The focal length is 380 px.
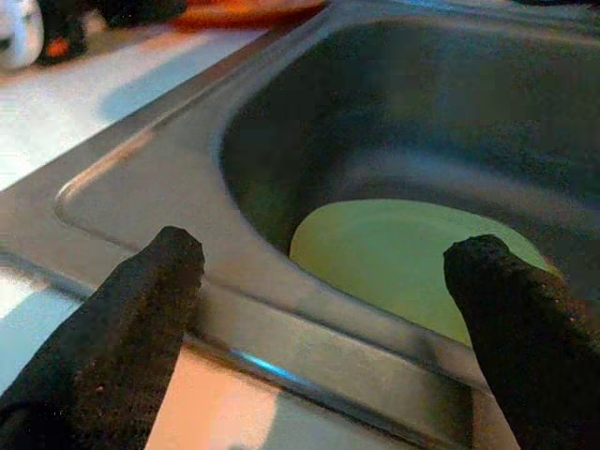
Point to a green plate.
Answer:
(394, 253)

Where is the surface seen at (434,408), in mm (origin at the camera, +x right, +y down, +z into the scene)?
(31, 43, 87)

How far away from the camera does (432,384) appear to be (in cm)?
9.1

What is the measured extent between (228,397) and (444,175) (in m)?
0.394

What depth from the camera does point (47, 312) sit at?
10.3cm

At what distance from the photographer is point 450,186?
423 mm

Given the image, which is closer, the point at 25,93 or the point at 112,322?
the point at 112,322

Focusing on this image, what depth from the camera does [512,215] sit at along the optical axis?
40.3 centimetres

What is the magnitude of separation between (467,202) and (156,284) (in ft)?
1.302

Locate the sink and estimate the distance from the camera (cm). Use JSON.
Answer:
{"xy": [141, 178], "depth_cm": 14.8}

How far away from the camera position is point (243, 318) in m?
0.103

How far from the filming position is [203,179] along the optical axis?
152 millimetres

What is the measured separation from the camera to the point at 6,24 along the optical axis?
7.78 inches

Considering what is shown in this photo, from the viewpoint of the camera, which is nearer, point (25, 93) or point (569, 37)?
point (25, 93)

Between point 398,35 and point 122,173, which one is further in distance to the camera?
point 398,35

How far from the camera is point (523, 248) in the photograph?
35.1cm

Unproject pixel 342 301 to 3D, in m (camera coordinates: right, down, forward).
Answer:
(0.012, 0.024, 0.111)

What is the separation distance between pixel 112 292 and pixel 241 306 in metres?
0.043

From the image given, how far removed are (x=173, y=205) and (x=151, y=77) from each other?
0.390ft
